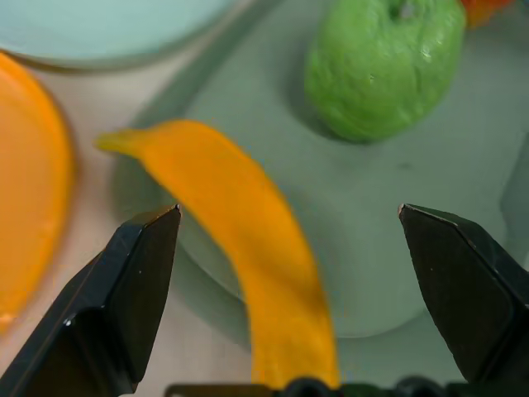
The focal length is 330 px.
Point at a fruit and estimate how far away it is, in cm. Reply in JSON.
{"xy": [384, 55], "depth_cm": 12.7}
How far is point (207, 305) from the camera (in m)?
0.147
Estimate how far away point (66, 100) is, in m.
0.180
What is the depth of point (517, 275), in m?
0.063
